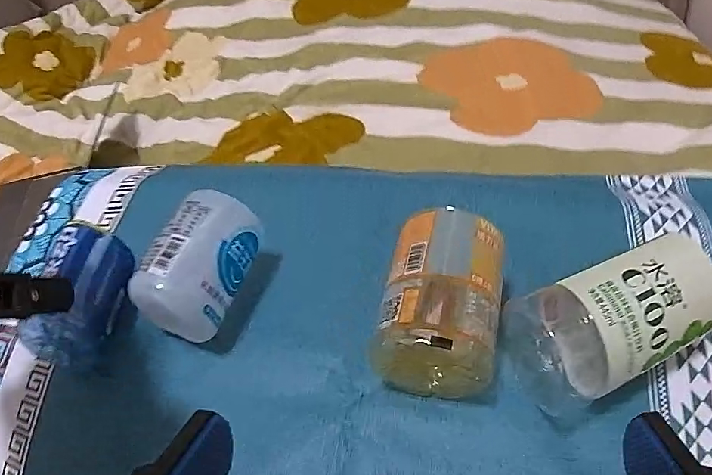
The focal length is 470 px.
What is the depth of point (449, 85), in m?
0.688
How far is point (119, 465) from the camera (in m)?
0.219
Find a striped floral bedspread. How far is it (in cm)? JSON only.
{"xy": [409, 72], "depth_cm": 71.0}
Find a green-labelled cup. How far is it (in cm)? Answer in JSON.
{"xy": [620, 330], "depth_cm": 19.2}
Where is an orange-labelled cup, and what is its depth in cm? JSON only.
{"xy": [443, 299], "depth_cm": 20.5}
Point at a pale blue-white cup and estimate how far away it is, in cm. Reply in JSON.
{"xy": [201, 273], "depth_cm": 23.0}
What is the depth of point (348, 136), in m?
0.637
